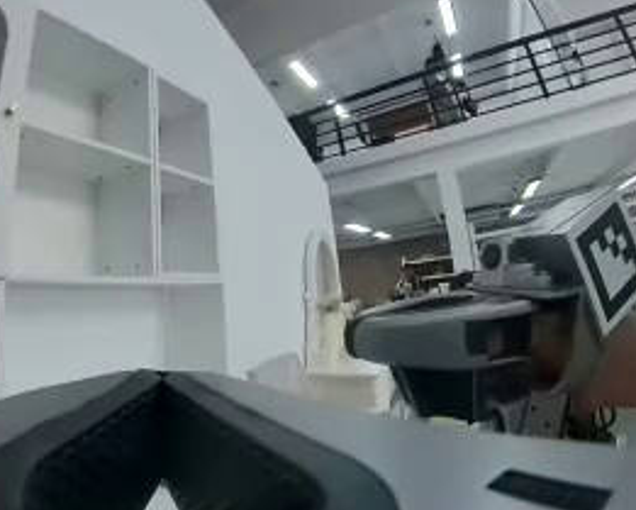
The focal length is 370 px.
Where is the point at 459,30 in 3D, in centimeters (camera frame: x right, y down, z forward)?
(249.0, -336.1, 545.4)

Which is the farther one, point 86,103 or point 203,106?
point 203,106

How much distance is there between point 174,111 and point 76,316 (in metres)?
0.806

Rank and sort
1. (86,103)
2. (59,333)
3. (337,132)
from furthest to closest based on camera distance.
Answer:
(337,132) > (86,103) > (59,333)

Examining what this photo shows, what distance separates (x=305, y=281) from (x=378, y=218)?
4369 mm

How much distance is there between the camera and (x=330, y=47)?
569.7 cm

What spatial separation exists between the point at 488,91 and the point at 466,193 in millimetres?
1648

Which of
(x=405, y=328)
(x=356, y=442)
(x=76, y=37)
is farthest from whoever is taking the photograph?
(x=76, y=37)

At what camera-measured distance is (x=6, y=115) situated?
0.489 metres

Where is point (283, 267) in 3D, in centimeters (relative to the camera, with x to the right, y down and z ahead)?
(-19.9, 7.5, 225.6)

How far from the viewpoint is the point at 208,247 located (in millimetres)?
1182

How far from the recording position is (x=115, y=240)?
3.068 ft

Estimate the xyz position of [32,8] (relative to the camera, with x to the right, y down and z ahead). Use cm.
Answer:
(-60.6, -56.2, 53.0)

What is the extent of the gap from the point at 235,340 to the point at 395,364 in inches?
59.61

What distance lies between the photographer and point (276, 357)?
2.001 metres

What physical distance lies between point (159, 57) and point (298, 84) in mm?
4980

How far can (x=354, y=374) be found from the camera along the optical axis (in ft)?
7.060

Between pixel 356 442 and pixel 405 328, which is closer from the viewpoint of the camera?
pixel 356 442

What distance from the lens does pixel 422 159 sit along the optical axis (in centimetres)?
512.8

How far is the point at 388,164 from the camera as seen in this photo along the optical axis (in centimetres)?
526.0

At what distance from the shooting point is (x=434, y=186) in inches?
225.54

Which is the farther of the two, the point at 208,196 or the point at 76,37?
the point at 208,196

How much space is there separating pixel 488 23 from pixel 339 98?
2.713 metres
